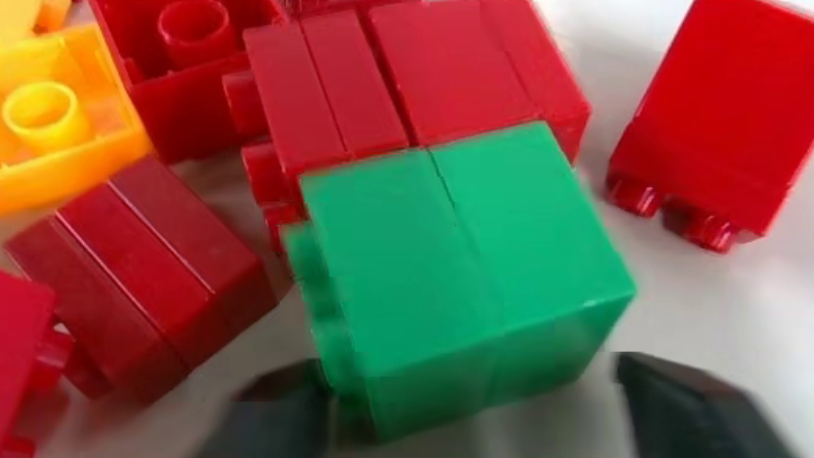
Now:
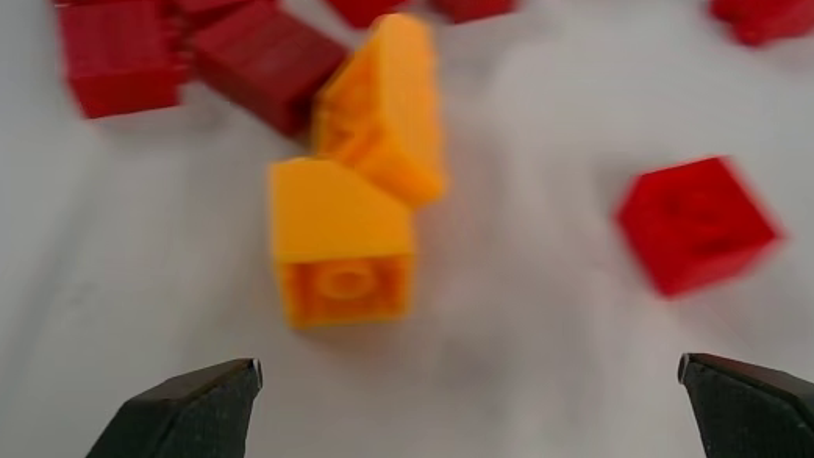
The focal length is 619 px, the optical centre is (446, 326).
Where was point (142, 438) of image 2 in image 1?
on the gripper
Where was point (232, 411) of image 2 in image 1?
on the gripper
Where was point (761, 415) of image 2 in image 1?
on the gripper
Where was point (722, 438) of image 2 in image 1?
on the gripper
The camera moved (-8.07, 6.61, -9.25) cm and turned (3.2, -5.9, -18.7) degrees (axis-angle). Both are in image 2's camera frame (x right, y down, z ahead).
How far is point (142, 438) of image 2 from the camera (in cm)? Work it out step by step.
In image 1: it moves with the camera, so can't triangulate
Depth by eye ≈ 6.8 cm
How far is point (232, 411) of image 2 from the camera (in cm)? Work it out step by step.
In image 1: it moves with the camera, so can't triangulate
Depth by eye ≈ 9.2 cm
